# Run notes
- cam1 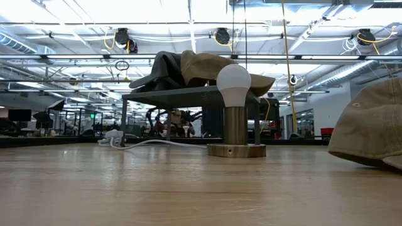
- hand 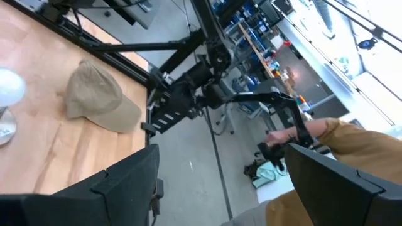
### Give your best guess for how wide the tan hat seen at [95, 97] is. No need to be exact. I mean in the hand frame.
138 millimeters

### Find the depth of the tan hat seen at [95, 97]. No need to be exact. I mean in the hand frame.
509 millimeters

